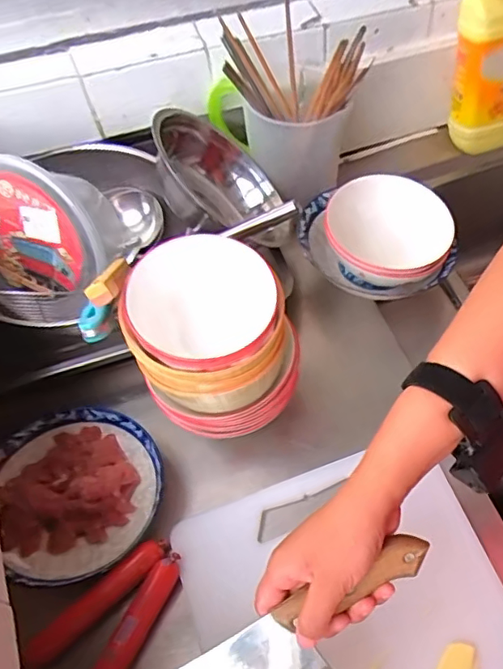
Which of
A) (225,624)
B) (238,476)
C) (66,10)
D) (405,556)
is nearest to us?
(405,556)

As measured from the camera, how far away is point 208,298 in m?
0.548

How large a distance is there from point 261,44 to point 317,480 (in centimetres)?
53.8

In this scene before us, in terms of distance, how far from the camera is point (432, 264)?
651 millimetres

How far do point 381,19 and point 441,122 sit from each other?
0.616 ft

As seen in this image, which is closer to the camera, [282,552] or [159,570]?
[282,552]

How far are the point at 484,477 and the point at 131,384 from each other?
51.0 centimetres

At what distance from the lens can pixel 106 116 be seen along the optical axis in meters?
0.770

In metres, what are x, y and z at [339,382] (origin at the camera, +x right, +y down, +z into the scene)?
(0.115, 0.066, 0.687)

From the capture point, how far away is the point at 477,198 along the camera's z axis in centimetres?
90.1

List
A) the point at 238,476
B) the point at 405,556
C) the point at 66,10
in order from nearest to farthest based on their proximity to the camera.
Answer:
the point at 405,556 < the point at 238,476 < the point at 66,10

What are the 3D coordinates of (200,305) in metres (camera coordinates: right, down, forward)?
(-0.044, -0.020, 0.549)

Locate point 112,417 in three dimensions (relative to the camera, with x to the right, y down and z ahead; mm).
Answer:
(-150, 101, 633)

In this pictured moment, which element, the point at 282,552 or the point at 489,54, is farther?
the point at 489,54

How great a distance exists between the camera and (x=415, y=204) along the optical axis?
697 millimetres

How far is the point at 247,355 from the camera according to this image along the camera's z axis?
0.489 meters

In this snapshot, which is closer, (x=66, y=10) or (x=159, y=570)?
(x=159, y=570)

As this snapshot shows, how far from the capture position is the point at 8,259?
669 mm

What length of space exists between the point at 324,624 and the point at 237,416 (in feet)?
0.834

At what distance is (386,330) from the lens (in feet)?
2.367

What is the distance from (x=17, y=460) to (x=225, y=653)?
1.175 feet

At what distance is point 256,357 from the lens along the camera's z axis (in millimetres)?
497

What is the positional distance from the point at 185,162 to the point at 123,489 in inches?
15.04
